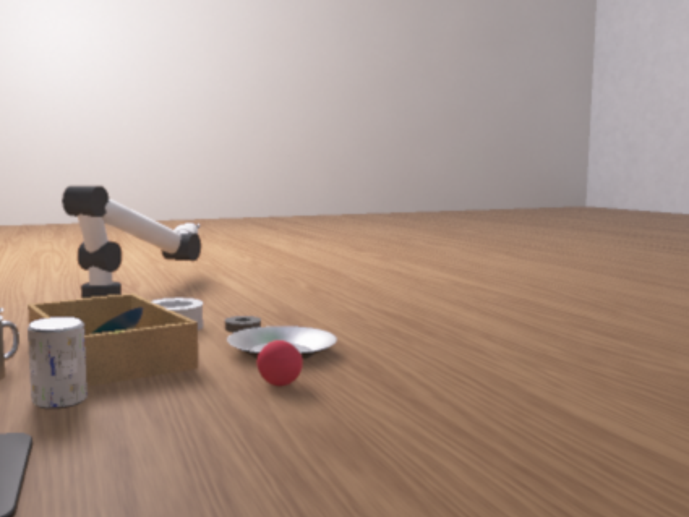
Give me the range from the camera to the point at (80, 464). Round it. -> 74 cm
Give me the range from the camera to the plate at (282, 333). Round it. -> 129 cm
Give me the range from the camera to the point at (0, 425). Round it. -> 85 cm
